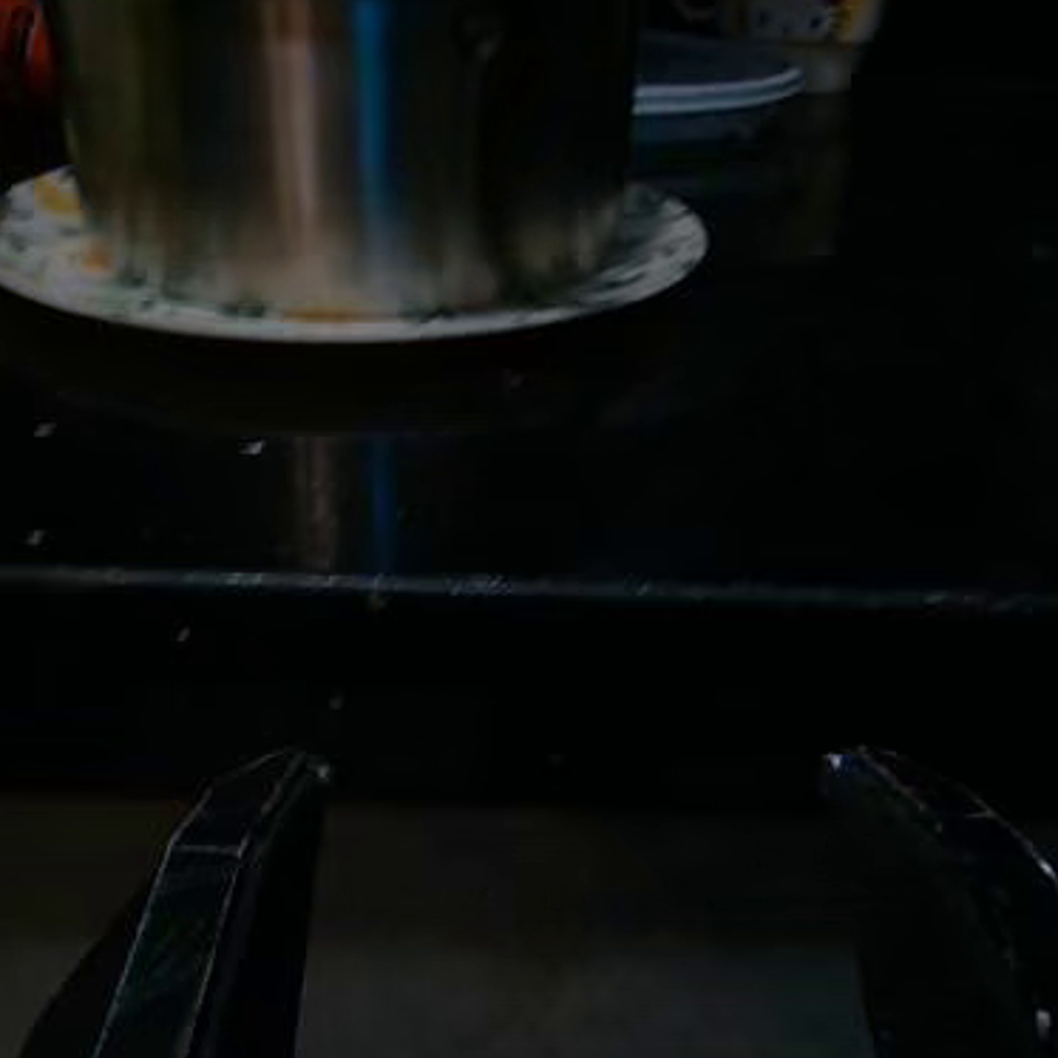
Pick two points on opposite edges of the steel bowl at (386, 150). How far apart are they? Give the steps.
Physical span: about 13.5 cm
Edges: (72, 150), (628, 150)
Span in the image = 628 - 72 = 556 px
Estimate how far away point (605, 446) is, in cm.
23.1
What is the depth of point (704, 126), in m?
0.483
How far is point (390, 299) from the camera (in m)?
0.270
